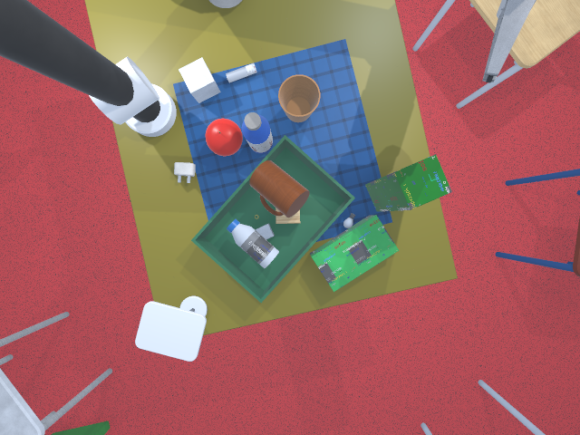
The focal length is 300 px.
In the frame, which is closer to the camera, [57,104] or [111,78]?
[111,78]

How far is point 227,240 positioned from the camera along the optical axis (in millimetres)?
702

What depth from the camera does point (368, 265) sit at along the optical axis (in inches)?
25.30

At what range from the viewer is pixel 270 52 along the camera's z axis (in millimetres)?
702

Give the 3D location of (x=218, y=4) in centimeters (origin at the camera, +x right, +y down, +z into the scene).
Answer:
(-16.5, -49.5, 68.7)

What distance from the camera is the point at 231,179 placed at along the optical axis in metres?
0.704

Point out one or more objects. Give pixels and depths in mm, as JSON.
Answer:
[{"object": "block", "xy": [199, 80], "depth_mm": 645}, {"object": "mug", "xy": [278, 189], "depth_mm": 568}, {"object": "cup", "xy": [299, 97], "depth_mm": 698}, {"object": "box", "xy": [353, 252], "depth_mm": 643}]

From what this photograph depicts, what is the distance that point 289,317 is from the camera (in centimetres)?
157.3

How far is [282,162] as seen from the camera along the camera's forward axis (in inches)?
27.56

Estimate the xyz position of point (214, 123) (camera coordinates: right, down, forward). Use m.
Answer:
(-0.162, -0.201, 0.635)

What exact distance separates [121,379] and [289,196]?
5.347ft

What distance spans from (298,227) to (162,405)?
4.885 ft

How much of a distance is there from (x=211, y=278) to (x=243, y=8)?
0.645 metres

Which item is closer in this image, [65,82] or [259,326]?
[65,82]

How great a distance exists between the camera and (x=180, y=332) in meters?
0.567

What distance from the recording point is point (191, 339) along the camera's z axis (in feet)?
1.860

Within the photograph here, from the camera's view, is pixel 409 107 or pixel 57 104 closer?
pixel 409 107

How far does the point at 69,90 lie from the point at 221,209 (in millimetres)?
1543
